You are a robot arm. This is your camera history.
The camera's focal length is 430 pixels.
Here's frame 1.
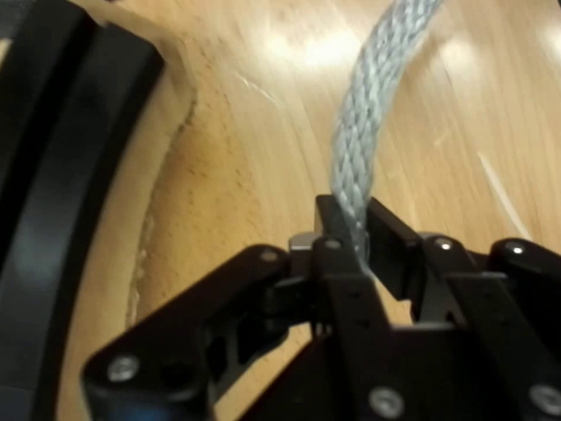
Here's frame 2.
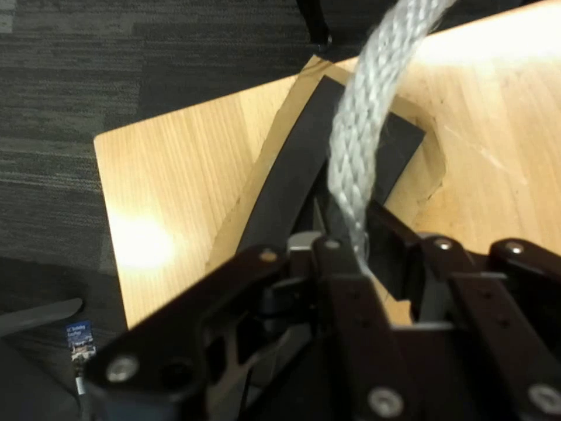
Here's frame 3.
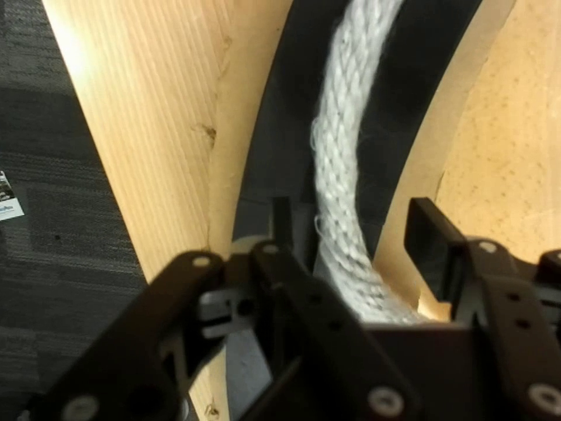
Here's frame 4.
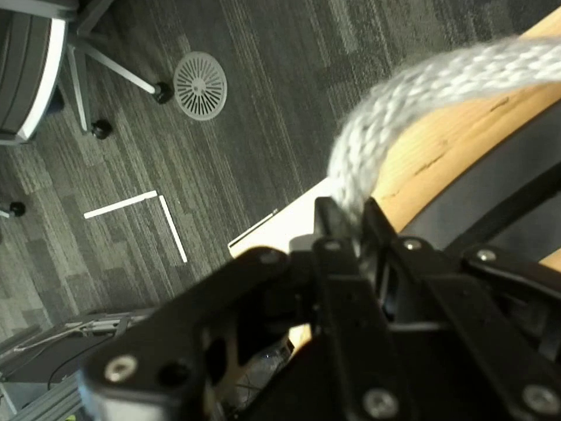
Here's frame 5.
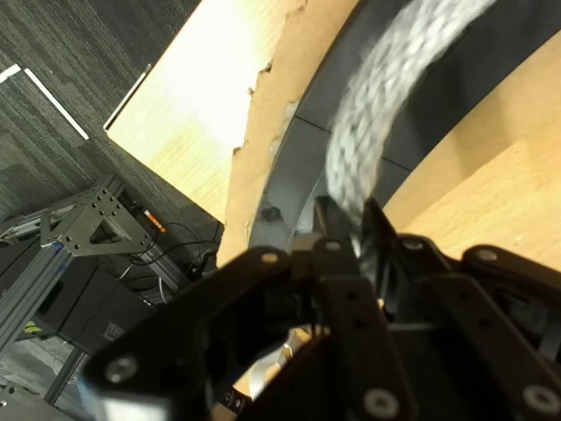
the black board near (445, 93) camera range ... 17.4 cm
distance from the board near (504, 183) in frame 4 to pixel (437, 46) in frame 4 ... 105.4 cm
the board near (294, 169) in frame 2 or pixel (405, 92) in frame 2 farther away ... pixel (405, 92) in frame 2
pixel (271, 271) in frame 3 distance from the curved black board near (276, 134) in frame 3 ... 7.4 cm
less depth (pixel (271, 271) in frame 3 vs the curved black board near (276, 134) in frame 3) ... pixel (271, 271) in frame 3
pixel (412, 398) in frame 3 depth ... 7.0 cm
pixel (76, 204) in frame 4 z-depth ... 189.1 cm
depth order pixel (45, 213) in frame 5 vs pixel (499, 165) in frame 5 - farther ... pixel (45, 213) in frame 5
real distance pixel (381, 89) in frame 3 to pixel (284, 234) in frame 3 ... 7.2 cm
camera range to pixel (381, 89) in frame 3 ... 16.5 cm
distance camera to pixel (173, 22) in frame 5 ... 117.1 cm
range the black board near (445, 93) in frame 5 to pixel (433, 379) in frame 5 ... 12.8 cm
